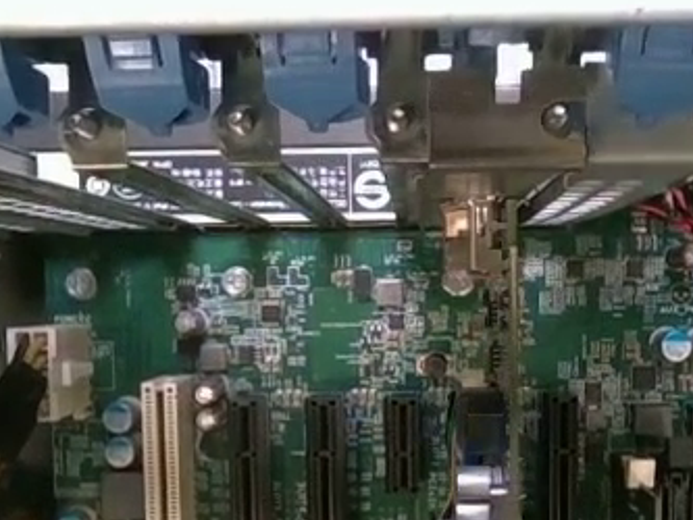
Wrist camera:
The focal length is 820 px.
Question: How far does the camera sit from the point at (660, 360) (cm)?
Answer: About 21.0 cm

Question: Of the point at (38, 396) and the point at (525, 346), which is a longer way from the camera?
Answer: The point at (525, 346)

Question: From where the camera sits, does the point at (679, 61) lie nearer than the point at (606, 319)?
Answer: Yes

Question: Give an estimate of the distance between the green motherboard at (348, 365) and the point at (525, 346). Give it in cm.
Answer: About 4.7 cm

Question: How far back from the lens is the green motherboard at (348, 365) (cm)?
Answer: About 21.7 cm

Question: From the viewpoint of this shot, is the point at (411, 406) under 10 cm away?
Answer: No

